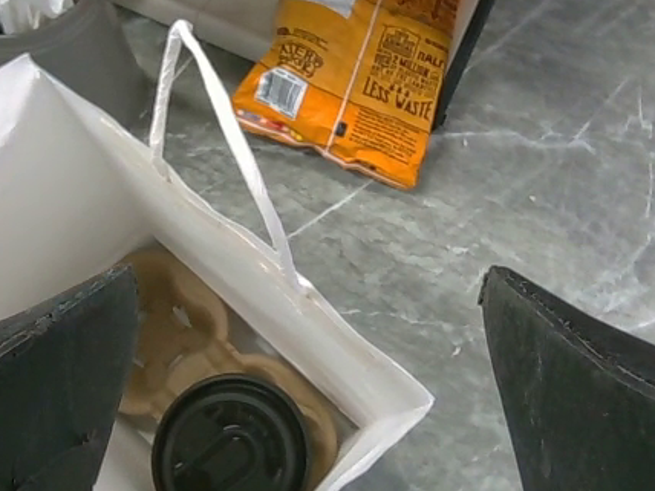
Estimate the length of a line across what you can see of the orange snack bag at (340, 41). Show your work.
True size ≈ 14.9 cm
Edge pixels: (278, 18), (443, 79)
Size in pixels = √((443 − 278)² + (79 − 18)²) = 176 px
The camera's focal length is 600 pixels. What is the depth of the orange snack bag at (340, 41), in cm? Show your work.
Depth = focal length × true size / size in pixels = 600 × 14.9 / 176 = 50.8 cm
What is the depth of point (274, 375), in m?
0.423
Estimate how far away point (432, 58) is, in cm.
52.2
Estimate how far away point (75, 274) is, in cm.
38.6
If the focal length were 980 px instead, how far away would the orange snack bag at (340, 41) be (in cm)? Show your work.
Depth = focal length × true size / size in pixels = 980 × 14.9 / 176 = 83.0 cm
